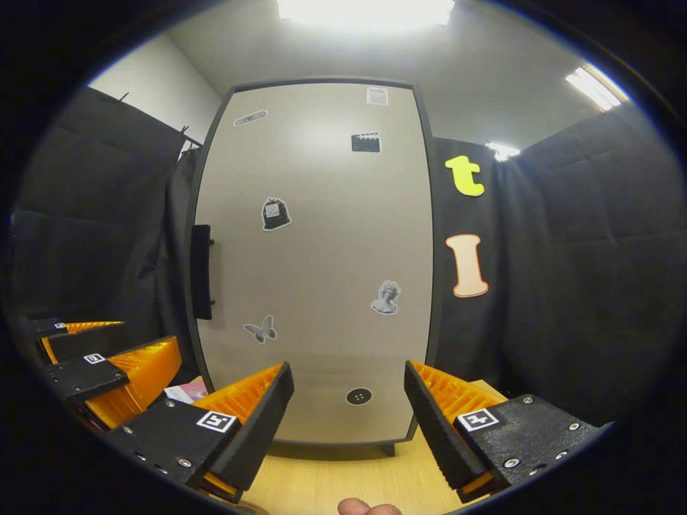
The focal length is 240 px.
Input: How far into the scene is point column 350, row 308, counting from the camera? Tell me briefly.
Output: Estimated at 12.2 inches.
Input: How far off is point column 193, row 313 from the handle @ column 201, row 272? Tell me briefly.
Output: It comes to 2.9 inches.
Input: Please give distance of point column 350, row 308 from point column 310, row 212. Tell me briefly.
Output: They're about 6.4 inches apart.
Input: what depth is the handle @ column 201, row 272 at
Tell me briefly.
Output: Around 11.1 inches.
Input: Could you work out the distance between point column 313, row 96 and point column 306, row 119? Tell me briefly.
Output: Approximately 2.8 inches.
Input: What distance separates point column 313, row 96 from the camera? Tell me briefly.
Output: Depth: 12.6 inches.
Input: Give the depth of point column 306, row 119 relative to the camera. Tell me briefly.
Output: I'd estimate 12.6 inches.
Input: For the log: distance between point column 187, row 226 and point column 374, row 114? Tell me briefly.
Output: It's about 15.0 inches.
